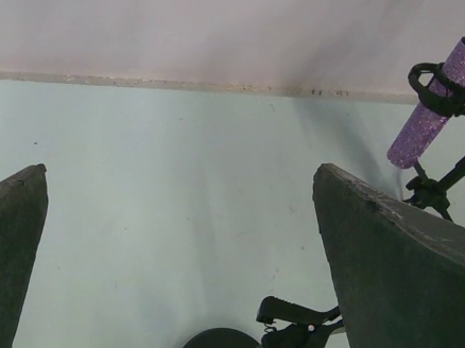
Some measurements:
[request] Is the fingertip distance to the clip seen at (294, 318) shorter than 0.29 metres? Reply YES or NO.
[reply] YES
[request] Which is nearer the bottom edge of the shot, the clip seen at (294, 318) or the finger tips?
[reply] the clip seen at (294, 318)
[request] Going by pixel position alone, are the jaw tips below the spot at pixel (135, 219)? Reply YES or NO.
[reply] NO
